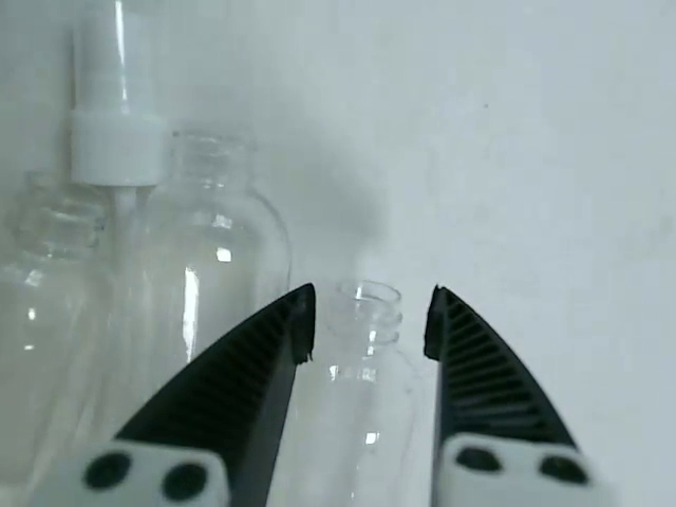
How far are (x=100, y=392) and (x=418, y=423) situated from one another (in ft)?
0.354

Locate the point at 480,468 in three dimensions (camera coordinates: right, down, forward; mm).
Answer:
(21, 34, 77)

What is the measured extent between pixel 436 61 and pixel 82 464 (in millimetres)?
136

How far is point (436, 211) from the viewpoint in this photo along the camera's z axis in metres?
0.159

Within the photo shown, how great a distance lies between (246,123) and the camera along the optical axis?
14.0 cm

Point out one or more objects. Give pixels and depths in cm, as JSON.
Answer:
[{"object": "bottle", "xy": [361, 412], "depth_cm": 16.9}]

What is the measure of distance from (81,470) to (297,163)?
0.098 meters

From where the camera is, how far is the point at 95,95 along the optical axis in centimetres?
13.0

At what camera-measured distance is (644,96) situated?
0.156m

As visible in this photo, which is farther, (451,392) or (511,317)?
(511,317)

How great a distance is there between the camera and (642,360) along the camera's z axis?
0.181 m

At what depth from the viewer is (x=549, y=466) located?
7.7 cm

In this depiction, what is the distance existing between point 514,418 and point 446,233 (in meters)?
0.081

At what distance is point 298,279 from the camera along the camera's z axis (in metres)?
0.154

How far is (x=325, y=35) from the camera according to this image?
14.2cm

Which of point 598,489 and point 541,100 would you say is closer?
point 598,489

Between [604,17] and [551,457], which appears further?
[604,17]

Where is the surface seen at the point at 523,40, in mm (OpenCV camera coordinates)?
(55, -66, 148)
